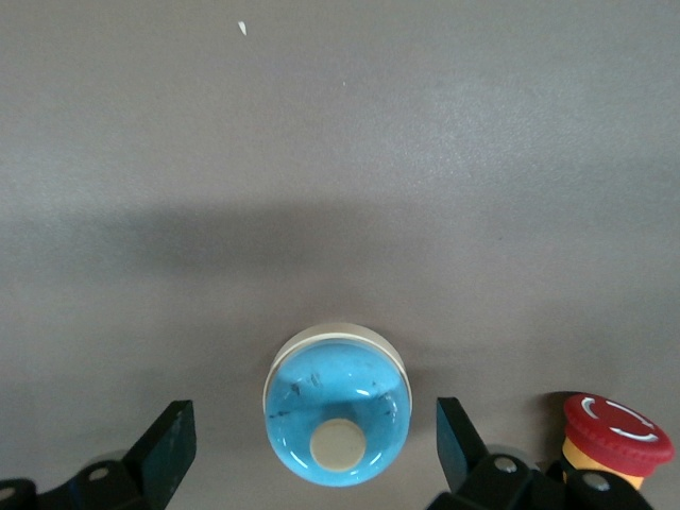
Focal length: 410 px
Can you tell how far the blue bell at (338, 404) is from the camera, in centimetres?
The blue bell at (338, 404) has a depth from the camera of 15 cm.
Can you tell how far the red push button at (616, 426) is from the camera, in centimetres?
The red push button at (616, 426) has a depth from the camera of 16 cm.
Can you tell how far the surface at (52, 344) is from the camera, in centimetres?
The surface at (52, 344) has a depth from the camera of 18 cm.
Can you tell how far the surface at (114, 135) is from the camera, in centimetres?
The surface at (114, 135) has a depth from the camera of 17 cm.
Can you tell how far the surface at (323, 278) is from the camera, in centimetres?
The surface at (323, 278) has a depth from the camera of 18 cm.
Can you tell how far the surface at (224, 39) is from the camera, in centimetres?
The surface at (224, 39) has a depth from the camera of 16 cm.
